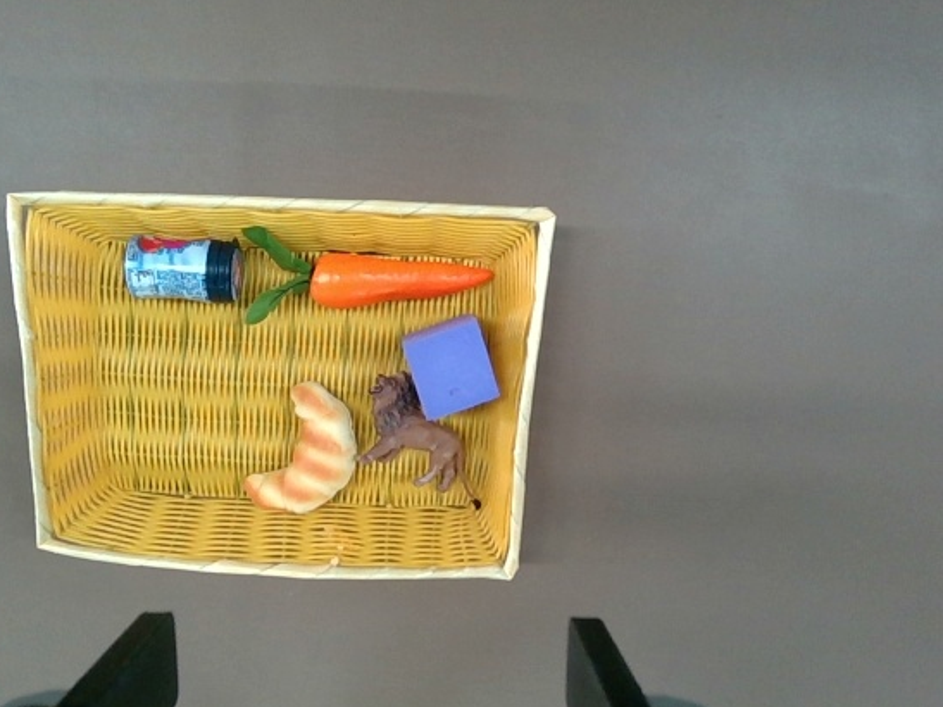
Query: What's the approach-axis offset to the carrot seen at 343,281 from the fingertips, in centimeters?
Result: 36.2 centimeters.
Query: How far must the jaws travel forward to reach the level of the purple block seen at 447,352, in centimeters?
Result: 34.3 centimeters.
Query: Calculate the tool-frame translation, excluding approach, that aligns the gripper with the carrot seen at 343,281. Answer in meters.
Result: 0.047 meters to the left, 0.101 meters up.
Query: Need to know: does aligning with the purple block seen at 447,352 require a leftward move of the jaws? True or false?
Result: False.
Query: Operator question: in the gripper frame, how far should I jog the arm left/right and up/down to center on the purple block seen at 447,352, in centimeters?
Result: 3.2 centimeters to the right, 4.7 centimeters up.
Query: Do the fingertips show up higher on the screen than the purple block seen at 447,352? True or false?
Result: False.
